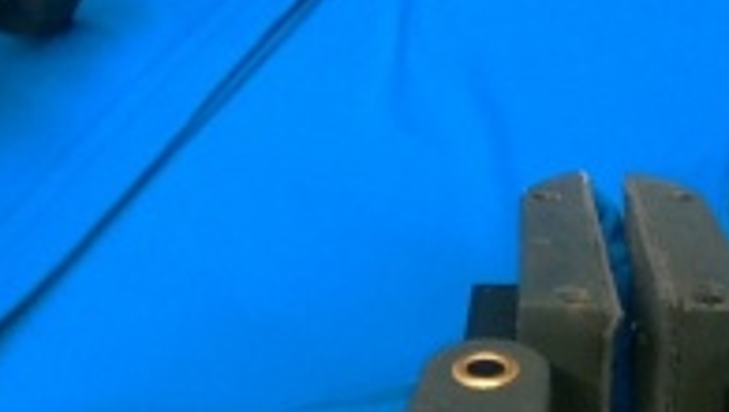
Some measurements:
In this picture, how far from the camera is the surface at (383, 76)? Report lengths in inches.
approximately 7.4 inches
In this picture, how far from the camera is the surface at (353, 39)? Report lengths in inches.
approximately 7.7 inches
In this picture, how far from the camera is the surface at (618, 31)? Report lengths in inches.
approximately 7.2 inches
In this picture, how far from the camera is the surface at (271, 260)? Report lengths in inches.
approximately 6.7 inches
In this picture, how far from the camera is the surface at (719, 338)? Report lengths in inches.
approximately 2.9 inches
